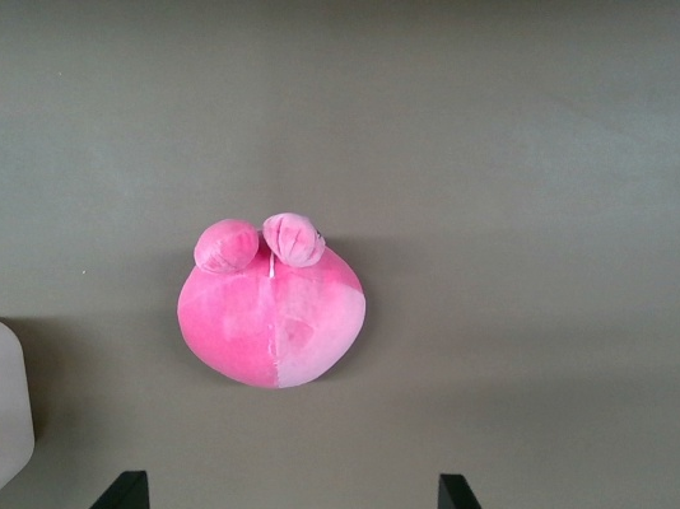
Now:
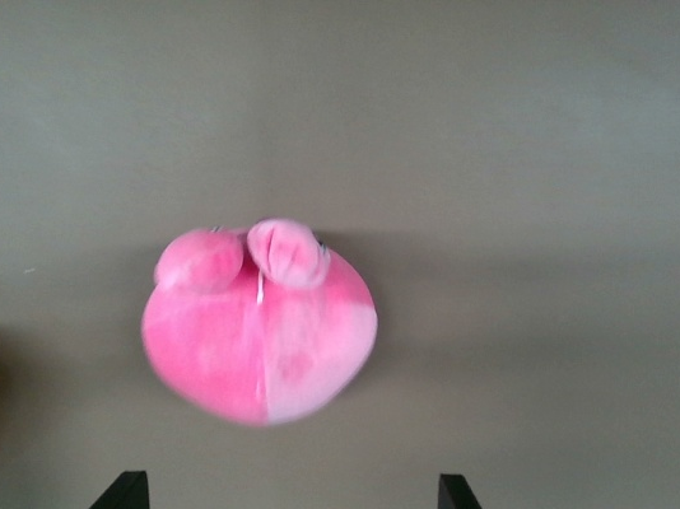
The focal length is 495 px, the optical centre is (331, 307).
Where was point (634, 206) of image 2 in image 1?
[576, 213]
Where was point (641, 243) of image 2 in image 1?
[584, 243]
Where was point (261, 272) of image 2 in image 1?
[273, 253]
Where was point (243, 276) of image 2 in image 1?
[259, 259]
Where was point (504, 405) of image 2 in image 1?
[479, 383]
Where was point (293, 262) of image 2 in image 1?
[296, 242]
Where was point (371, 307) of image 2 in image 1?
[360, 292]
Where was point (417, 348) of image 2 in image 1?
[401, 333]
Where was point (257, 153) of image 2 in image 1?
[269, 175]
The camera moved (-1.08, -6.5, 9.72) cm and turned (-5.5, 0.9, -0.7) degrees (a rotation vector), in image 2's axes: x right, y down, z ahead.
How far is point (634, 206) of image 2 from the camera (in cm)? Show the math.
In image 1: (576, 213)
Lens distortion: small
Corrected for the turn = (576, 213) rotated by (5.5, -0.9, 0.7) degrees = (573, 167)
Parallax in x = 573 - 634 = -61 px
Pixels from centre = 573 - 331 = 242 px
Depth = (focal length * move right - pixels from centre * move ahead) / parallax = (495 * (-1.08) - 242 * 9.72) / (-61) = (-534.6 - 2352.24) / (-61) = -2886.84 / (-61) = 47.3 cm
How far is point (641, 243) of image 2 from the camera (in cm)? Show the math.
In image 1: (584, 243)
Lens distortion: small
Corrected for the turn = (584, 243) rotated by (5.5, -0.9, 0.7) degrees = (579, 198)
Parallax in x = 579 - 641 = -62 px
Pixels from centre = 579 - 331 = 248 px
Depth = (focal length * move right - pixels from centre * move ahead) / parallax = (495 * (-1.08) - 248 * 9.72) / (-62) = (-534.6 - 2410.56) / (-62) = -2945.16 / (-62) = 47.5 cm
